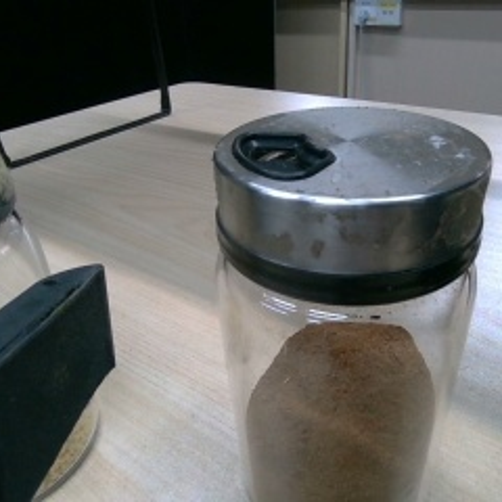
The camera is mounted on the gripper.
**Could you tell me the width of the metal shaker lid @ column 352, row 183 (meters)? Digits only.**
0.048

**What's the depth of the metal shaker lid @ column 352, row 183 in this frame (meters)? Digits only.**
0.077

